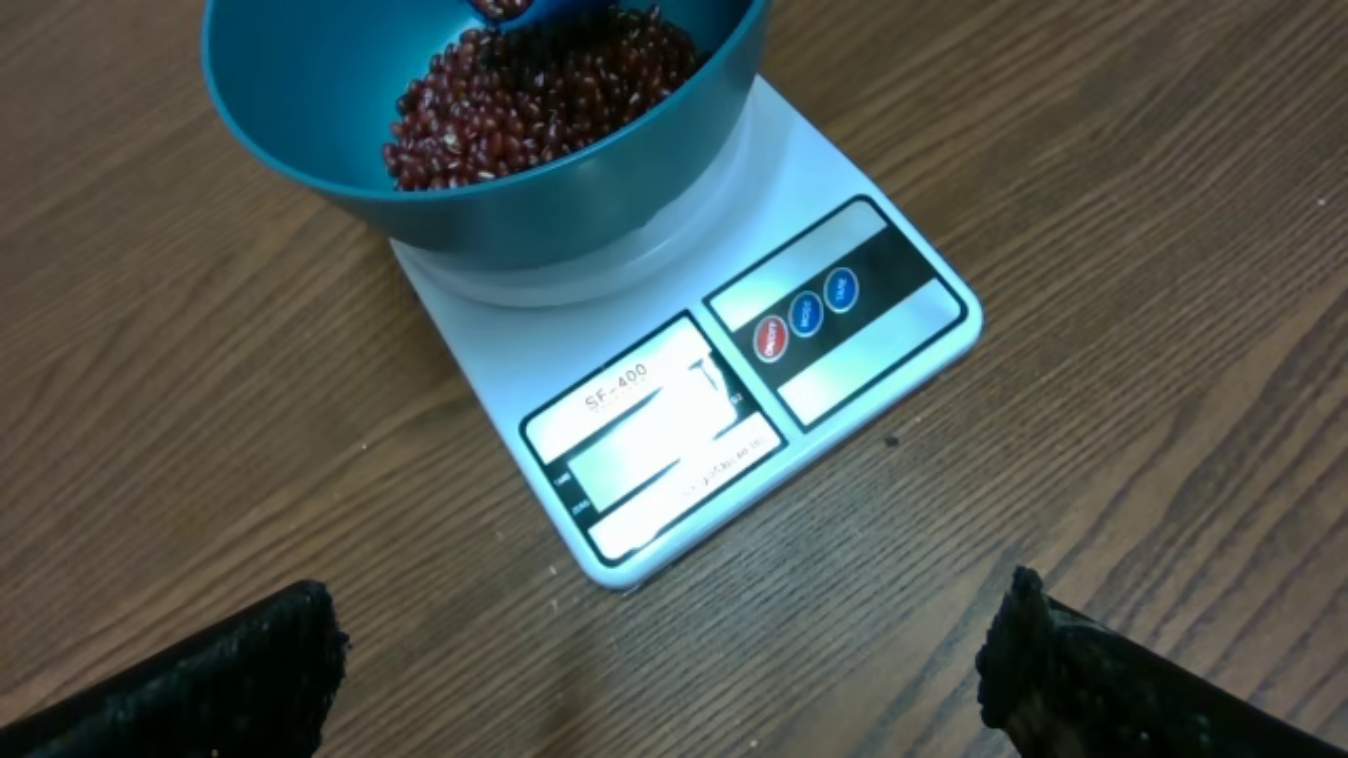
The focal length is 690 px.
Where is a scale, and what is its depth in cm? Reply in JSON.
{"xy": [681, 358], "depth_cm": 22.3}
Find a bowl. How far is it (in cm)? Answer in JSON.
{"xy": [310, 62], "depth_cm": 22.6}
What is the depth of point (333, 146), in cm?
22.5
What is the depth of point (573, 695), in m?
0.209
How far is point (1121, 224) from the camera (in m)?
0.240
